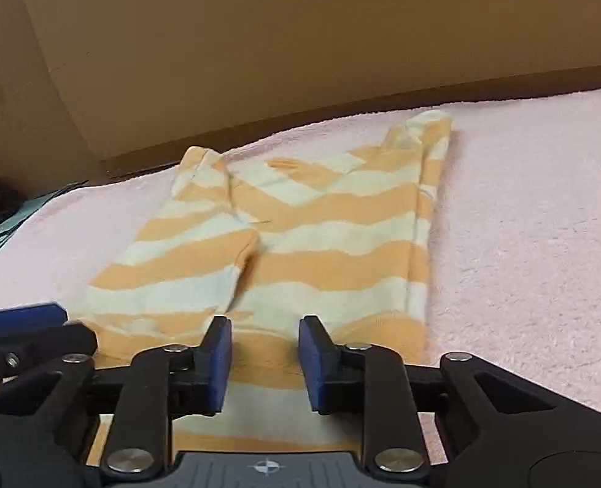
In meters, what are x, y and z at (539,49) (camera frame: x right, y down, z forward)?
(0.224, -0.176, 0.359)

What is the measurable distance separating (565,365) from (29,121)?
25.95 inches

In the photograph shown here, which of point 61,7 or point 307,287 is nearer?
point 307,287

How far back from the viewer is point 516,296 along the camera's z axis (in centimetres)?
17.2

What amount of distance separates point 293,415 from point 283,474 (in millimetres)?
81

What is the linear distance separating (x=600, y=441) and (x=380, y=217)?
0.18 meters

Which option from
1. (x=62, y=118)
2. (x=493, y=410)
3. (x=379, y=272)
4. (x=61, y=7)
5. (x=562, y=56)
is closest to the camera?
(x=493, y=410)

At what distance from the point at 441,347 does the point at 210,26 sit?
0.38 m

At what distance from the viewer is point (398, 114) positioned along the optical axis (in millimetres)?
385

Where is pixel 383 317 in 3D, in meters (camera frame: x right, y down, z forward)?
(0.031, 0.027, 0.169)

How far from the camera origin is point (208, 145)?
49.3 cm

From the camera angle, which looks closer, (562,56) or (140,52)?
(562,56)

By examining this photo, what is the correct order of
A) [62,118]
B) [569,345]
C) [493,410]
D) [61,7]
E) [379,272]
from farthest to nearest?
[62,118] → [61,7] → [379,272] → [569,345] → [493,410]

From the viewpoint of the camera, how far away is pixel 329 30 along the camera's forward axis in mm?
394

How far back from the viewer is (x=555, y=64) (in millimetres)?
363

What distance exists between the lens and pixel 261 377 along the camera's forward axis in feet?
0.50

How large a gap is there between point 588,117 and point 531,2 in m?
0.13

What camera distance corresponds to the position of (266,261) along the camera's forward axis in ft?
0.71

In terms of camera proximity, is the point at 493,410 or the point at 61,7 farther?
the point at 61,7

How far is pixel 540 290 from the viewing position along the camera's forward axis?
17.0 centimetres

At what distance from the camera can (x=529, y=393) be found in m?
0.08

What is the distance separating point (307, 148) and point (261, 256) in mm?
177

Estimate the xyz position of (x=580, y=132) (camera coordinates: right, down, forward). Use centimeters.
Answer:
(19.7, -7.5, 27.5)
